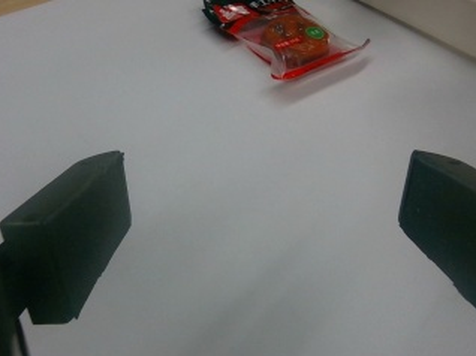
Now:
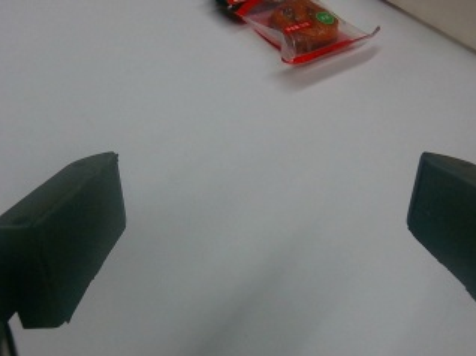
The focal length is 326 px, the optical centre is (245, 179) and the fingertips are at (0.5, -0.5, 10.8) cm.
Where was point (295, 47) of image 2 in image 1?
[285, 63]
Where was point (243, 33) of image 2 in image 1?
[236, 50]
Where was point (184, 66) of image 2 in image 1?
[178, 84]
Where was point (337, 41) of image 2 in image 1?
[328, 54]
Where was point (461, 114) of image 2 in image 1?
[456, 120]
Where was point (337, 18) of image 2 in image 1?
[327, 32]
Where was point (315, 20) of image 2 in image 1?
[305, 35]
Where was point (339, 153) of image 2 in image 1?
[330, 163]
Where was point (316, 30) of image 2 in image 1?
[306, 45]
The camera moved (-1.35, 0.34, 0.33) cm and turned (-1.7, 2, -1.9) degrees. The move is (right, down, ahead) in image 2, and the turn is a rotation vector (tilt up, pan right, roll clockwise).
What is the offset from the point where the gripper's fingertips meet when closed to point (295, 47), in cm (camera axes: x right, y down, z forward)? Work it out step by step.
Same point in image 1: (285, 63)
Lens distortion: small
Without the rotation = (285, 63) rotated by (1.7, -2, 1.9) degrees = (278, 54)
Shift in x = 278 − 295 = -17 px
Pixels from centre = 278 − 245 = 33 px
Depth = (focal length × move right − pixels from centre × move ahead) / shift = (326 × (-1.35) − 33 × 0.33) / (-17) = (-440.1 − 10.89) / (-17) = -450.99 / (-17) = 26.5 cm
Right of the camera = (x − centre x) × depth / focal length = (295 − 245) × 26.5 / 326 = 4.1 cm
Down from the camera = (y − centre y) × depth / focal length = (47 − 179) × 26.5 / 326 = -10.7 cm
Offset = (right, down, depth) − fingertips = (4.1, -10.7, 26.5) − (0.5, -0.5, 10.8) = (3.6, -10.2, 15.7) cm
Is that point where the fingertips would close? no
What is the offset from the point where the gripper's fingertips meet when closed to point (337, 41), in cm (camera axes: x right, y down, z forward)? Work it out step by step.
Same point in image 1: (328, 54)
Lens distortion: small
Without the rotation = (328, 54) rotated by (1.7, -2, 1.9) degrees = (321, 47)
Shift in x = 321 − 337 = -16 px
Pixels from centre = 321 − 245 = 76 px
Depth = (focal length × move right − pixels from centre × move ahead) / shift = (326 × (-1.35) − 76 × 0.33) / (-16) = (-440.1 − 25.08) / (-16) = -465.18 / (-16) = 29.1 cm
Right of the camera ≈ 8.3 cm
Down from the camera ≈ -12.5 cm
Offset = (right, down, depth) − fingertips = (8.3, -12.5, 29.1) − (0.5, -0.5, 10.8) = (7.8, -12.0, 18.3) cm
Is that point where the fingertips would close? no
